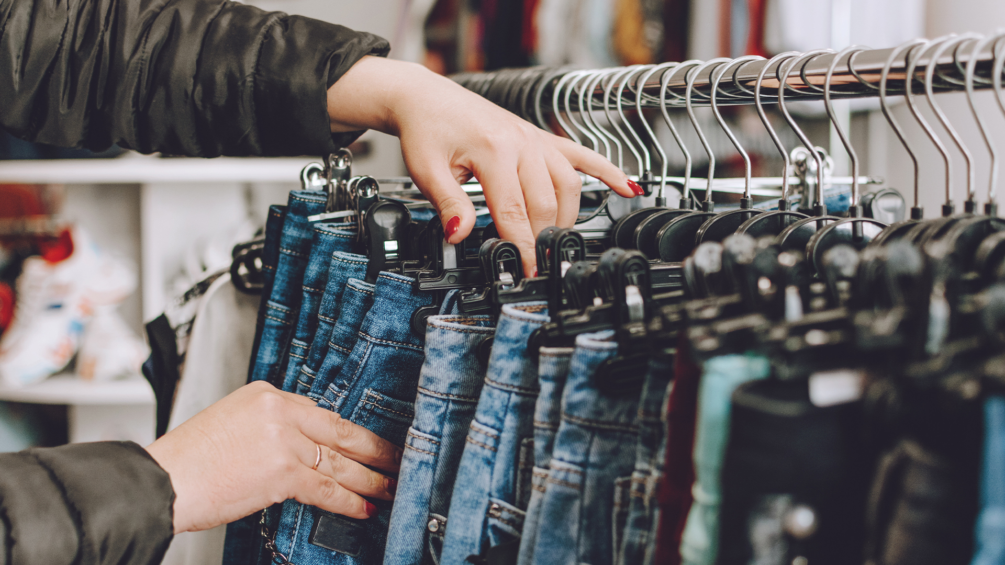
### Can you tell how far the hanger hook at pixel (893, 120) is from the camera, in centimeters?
48.9 centimeters.

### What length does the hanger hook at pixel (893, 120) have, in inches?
3.3 inches.

